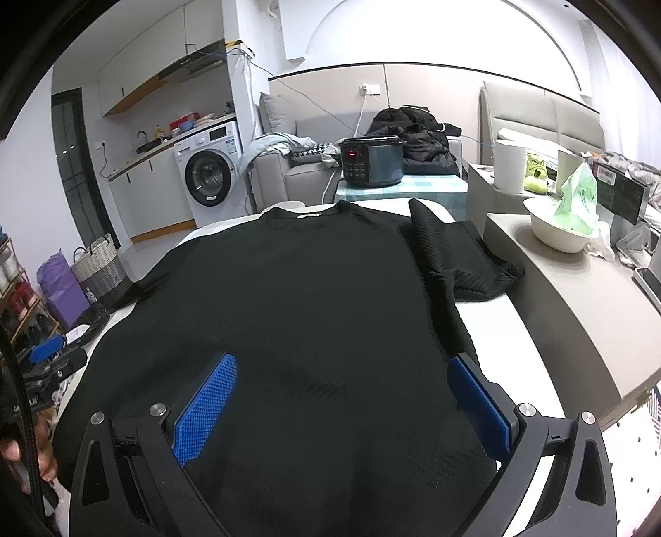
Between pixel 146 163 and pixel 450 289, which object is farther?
pixel 146 163

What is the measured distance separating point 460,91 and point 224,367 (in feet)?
10.869

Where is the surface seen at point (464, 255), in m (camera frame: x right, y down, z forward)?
(0.187, -0.040, 0.347)

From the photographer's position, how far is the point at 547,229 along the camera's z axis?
10.40 inches

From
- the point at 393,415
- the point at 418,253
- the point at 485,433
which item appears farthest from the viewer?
the point at 418,253

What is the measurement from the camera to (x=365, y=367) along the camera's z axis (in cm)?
23.8

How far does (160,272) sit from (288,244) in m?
0.292

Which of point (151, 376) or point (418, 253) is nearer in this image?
point (151, 376)

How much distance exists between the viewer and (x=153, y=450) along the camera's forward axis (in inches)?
1.77

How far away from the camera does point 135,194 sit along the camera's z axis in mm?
2329

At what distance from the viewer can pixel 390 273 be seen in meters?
0.357

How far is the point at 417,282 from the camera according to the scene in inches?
13.05

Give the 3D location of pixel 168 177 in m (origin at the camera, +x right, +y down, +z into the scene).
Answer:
(-1.970, -1.203, 2.254)

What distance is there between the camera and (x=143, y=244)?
259.9 cm

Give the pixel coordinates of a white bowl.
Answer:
(558, 231)

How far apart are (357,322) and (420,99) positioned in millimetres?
2982

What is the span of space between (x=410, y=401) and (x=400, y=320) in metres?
0.103

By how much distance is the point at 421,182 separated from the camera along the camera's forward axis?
1.080 meters

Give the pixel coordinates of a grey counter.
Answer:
[578,306]
